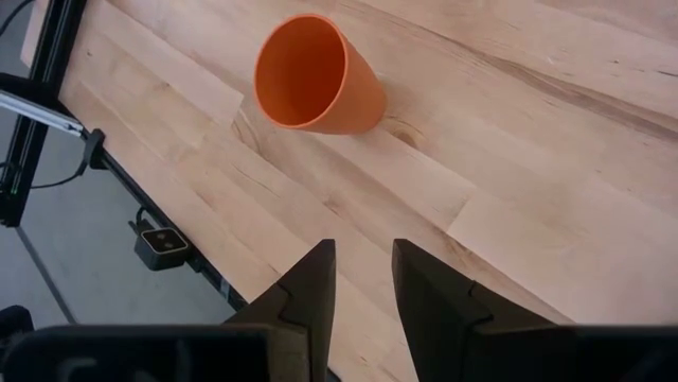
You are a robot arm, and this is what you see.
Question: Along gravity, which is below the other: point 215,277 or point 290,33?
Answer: Point 215,277 is lower.

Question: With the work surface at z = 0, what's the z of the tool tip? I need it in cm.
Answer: The tips are 19.7 cm up.

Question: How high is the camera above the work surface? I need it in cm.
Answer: The camera is at 29.8 cm.

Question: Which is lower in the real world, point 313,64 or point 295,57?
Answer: Point 313,64 is lower.

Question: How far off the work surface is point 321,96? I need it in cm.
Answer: It's 2.6 cm up.

